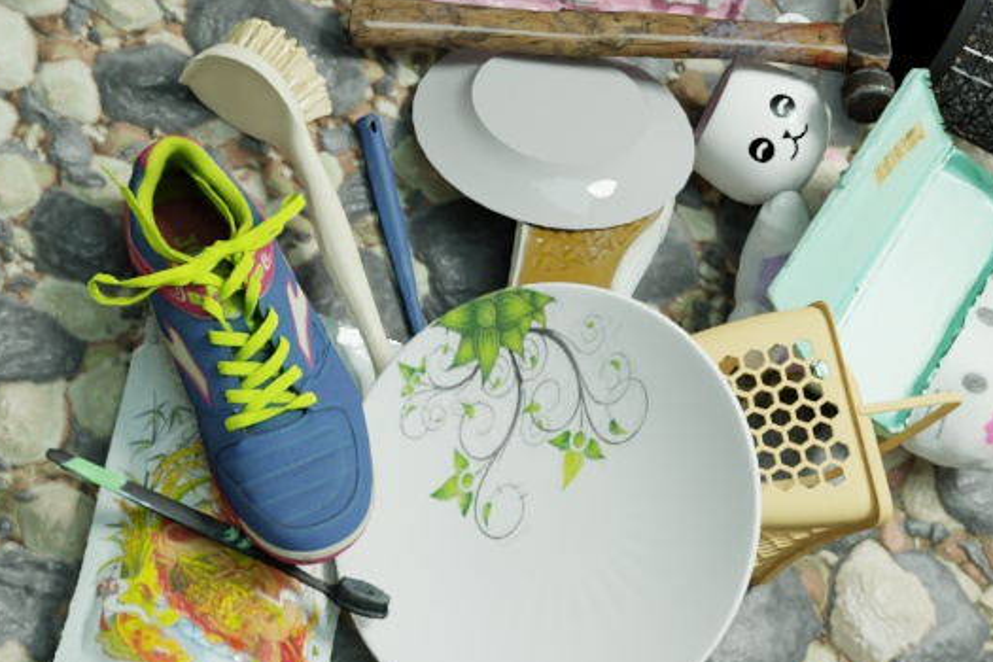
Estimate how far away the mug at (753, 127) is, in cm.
110.2
